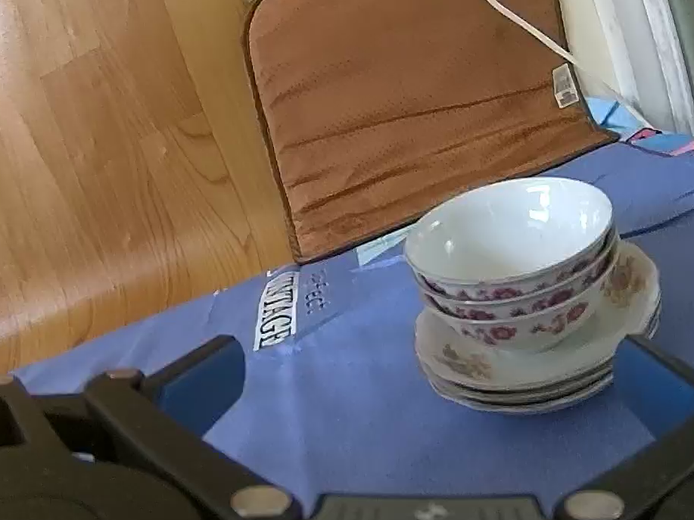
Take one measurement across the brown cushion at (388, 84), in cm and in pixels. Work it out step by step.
Actual span ≈ 31.9 cm
Edge pixels: (263, 135), (523, 31)
Span in pixels = √((523 - 263)² + (135 - 31)²) = 280 px
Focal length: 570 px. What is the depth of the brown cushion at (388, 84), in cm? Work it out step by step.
Distance from the camera = focal length × actual span / span in pixels = 570 × 31.9 / 280 = 64.9 cm
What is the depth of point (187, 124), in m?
0.58
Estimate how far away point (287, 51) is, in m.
0.58
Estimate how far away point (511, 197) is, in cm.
26.6
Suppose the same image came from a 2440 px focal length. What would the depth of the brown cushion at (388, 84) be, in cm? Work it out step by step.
Distance from the camera = focal length × actual span / span in pixels = 2440 × 31.9 / 280 = 278.0 cm
